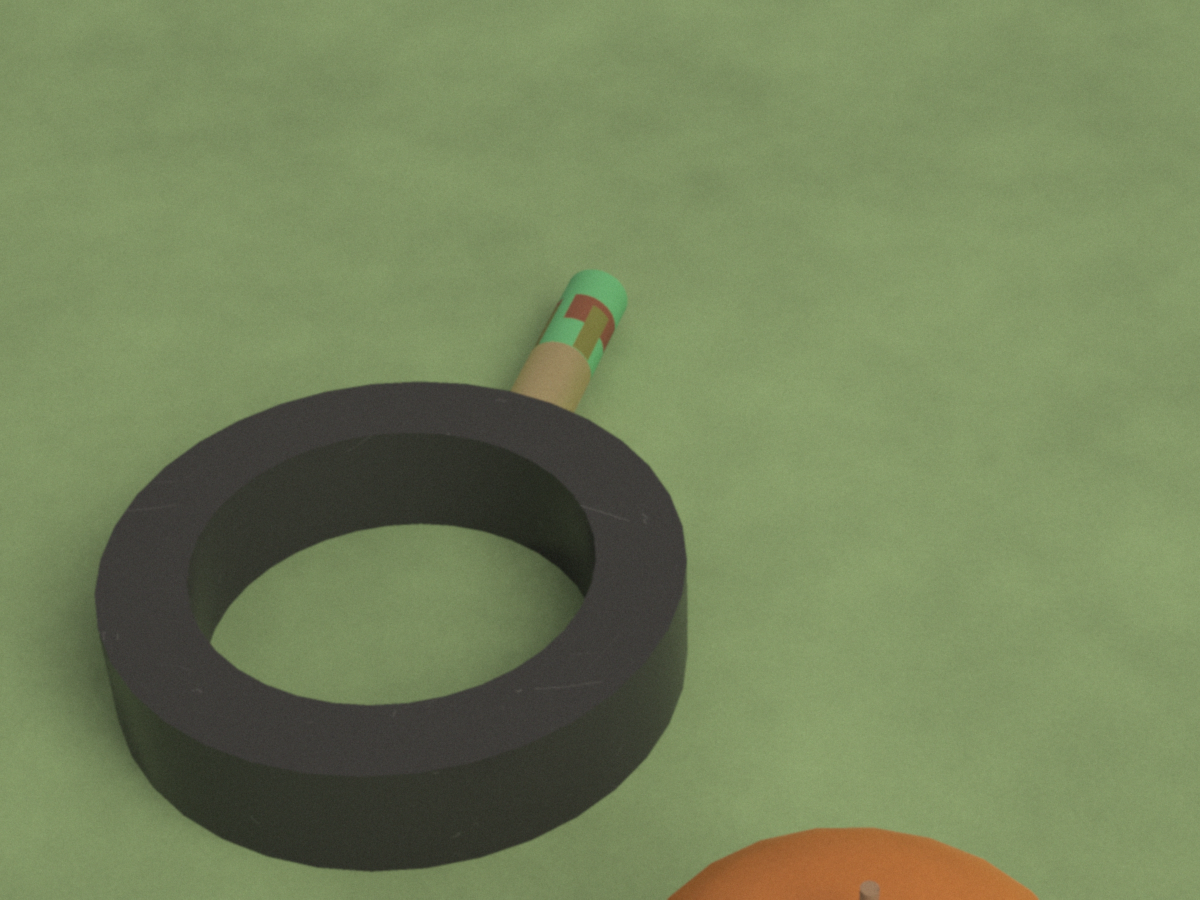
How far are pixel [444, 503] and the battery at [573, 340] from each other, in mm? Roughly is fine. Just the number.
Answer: 52
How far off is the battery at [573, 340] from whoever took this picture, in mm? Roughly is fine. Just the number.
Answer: 502
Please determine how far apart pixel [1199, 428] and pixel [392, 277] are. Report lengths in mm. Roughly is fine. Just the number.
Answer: 188
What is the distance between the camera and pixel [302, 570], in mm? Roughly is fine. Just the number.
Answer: 467
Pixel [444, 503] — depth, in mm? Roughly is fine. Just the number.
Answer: 473
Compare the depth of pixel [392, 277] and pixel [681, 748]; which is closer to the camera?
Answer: pixel [681, 748]
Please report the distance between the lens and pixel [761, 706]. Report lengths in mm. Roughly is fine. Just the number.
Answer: 434
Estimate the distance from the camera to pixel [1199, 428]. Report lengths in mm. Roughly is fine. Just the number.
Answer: 495
